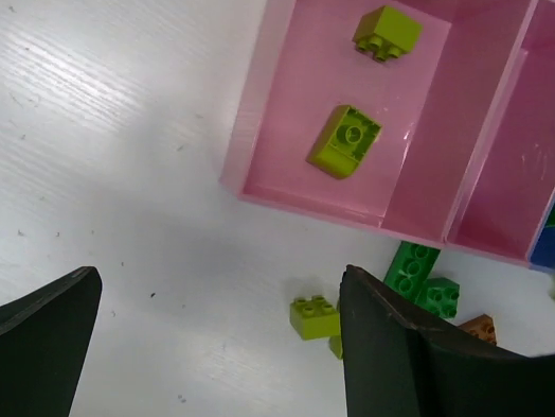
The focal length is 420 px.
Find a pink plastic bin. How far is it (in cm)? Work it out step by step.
Location: (443, 100)
Edge pixels: (253, 59), (552, 134)
Apparent size = √((552 − 253)² + (134 − 59)²) = 308 px
Physical size ≈ 22.7 cm
Depth = focal length × physical size ÷ apparent size = 420 × 22.7 ÷ 308 = 31.0 cm
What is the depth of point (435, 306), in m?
0.360
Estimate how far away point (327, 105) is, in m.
0.317
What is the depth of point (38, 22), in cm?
27.2
